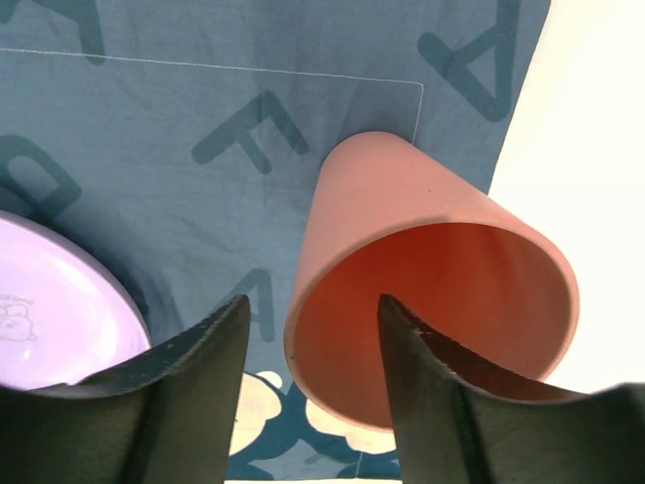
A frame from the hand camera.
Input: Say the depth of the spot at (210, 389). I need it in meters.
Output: Maybe 0.096 meters.
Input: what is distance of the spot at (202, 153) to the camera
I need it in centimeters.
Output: Depth: 20.9 centimeters.
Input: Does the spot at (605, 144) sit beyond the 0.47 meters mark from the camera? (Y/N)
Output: N
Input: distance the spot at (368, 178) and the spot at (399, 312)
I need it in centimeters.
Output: Somewhere around 4.7 centimeters.
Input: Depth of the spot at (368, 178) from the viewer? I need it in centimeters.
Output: Close to 13.7 centimeters.
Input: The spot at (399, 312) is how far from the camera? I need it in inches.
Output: Around 4.8 inches.
